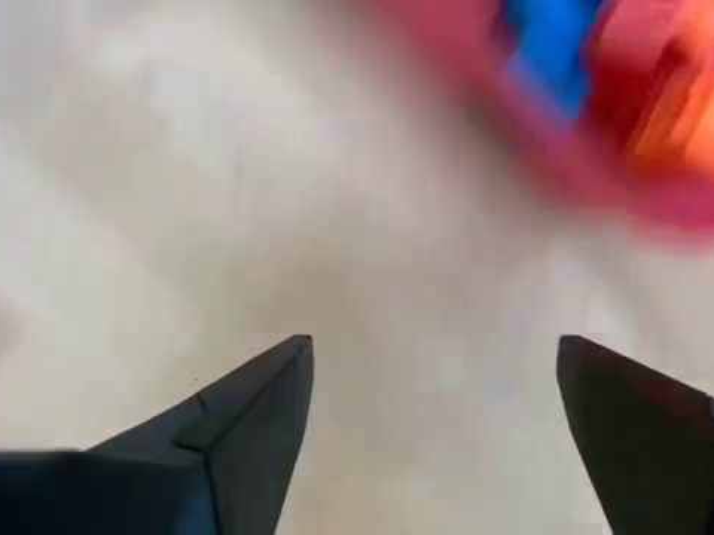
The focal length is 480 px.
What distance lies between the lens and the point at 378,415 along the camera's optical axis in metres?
0.201

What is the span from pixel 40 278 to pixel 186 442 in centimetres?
16.5

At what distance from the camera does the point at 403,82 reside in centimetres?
18.9

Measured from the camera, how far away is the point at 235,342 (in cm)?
19.7

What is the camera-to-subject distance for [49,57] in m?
0.186

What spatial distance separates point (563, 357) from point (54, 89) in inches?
7.80

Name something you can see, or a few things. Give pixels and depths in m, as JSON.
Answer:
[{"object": "red bin", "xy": [686, 164], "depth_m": 0.141}]

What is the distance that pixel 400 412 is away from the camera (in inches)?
7.92

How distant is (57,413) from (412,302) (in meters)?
0.148

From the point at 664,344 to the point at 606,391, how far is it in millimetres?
149

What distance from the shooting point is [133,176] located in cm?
19.0

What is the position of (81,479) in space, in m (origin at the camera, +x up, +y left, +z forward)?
(-0.017, 0.022, 0.040)

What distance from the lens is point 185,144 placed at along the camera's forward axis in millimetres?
190

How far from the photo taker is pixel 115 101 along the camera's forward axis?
0.188m

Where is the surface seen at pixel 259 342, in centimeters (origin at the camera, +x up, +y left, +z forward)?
(-3.0, 3.9, 19.7)
